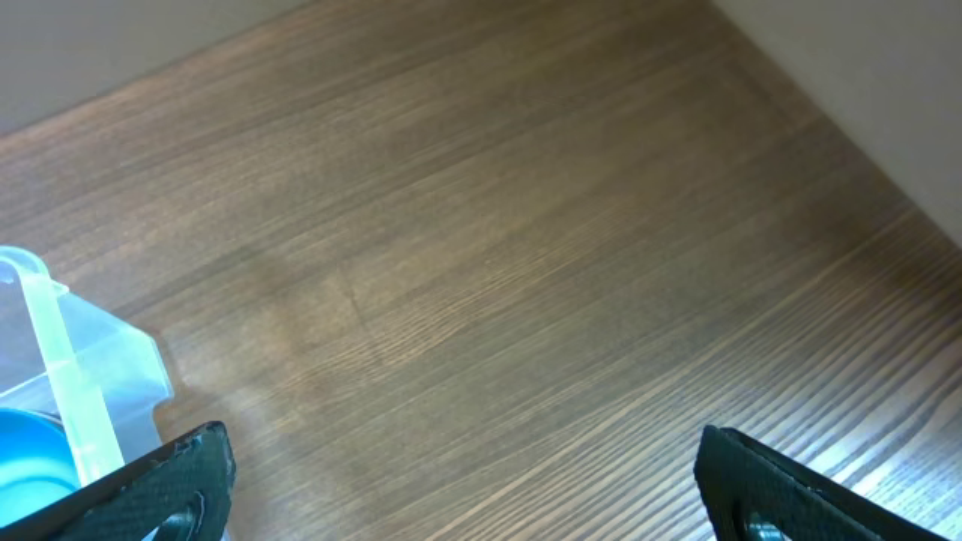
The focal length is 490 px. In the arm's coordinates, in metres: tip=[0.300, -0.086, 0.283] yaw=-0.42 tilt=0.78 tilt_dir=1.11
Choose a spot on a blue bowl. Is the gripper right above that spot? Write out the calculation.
Blue bowl: at (38, 471)
Spot straight below the gripper: (463, 446)
Offset right in the image ≈ -0.282 m
Offset up in the image ≈ -0.018 m
Image right, in the arm's axes = (cos(yaw), sin(yaw)) = (cos(-0.42), sin(-0.42)) = (0.913, -0.408)
Image up, in the arm's axes = (-sin(yaw), cos(yaw)) = (0.408, 0.913)
Move = offset right · image right + offset up · image up = -0.282 · (0.913, -0.408) + (-0.018) · (0.408, 0.913) = (-0.265, 0.099) m
Goal = tip + move = (0.300, -0.086) + (-0.265, 0.099) = (0.035, 0.013) m
Length of the move = √((-0.265)² + 0.099²) = 0.283 m
Lined up (within 0.02 m)? 0.283 ≥ 0.02, so no
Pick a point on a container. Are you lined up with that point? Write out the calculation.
Container: at (84, 380)
Spot straight below the gripper: (463, 446)
Offset right in the image ≈ -0.207 m
Offset up in the image ≈ 0.031 m
Image right, in the arm's axes = (cos(yaw), sin(yaw)) = (cos(-0.42), sin(-0.42)) = (0.913, -0.408)
Image up, in the arm's axes = (-sin(yaw), cos(yaw)) = (0.408, 0.913)
Move = offset right · image right + offset up · image up = -0.207 · (0.913, -0.408) + 0.031 · (0.408, 0.913) = (-0.176, 0.113) m
Goal = tip + move = (0.300, -0.086) + (-0.176, 0.113) = (0.124, 0.027) m
Length of the move = √((-0.176)² + 0.113²) = 0.209 m
Lined up (within 0.02 m)? 0.209 ≥ 0.02, so no
